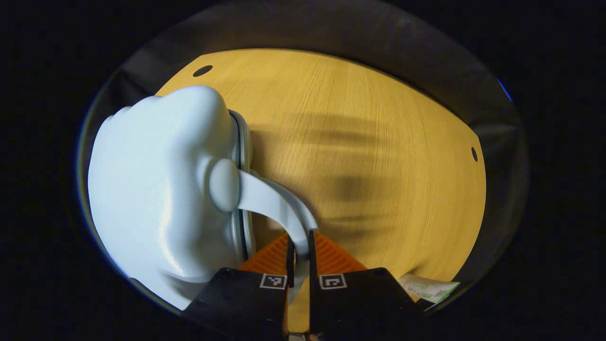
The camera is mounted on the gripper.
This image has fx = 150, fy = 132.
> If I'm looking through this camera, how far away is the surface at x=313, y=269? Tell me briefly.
7.5 cm or so.
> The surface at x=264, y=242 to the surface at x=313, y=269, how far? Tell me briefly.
Straight line: 10.9 cm.
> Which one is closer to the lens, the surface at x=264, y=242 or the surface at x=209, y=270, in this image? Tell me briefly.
The surface at x=209, y=270, it seems.
